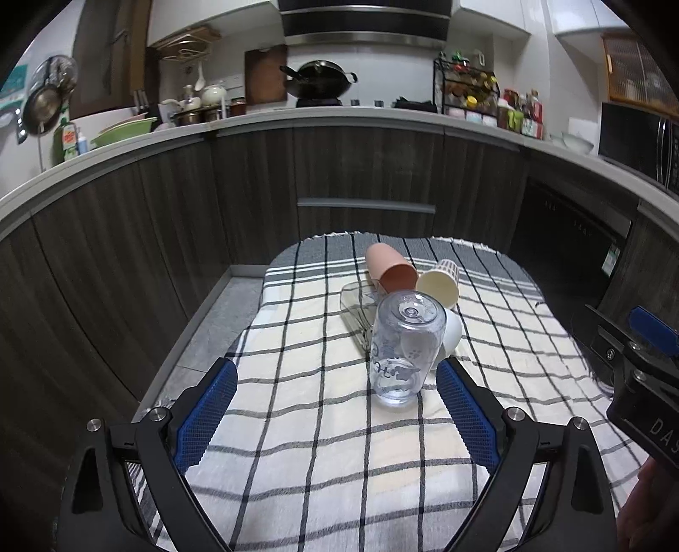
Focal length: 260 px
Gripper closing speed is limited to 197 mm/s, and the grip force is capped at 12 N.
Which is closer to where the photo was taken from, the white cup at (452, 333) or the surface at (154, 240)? The white cup at (452, 333).
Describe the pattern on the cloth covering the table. It has dark lines crossing to form a check pattern on a pale background.
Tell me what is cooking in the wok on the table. The wok isn't on the table; it is on the stove at the back counter.
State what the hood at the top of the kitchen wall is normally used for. Drawing away cooking smoke and steam.
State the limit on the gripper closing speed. The gripper closing speed is limited to 197 mm/s.
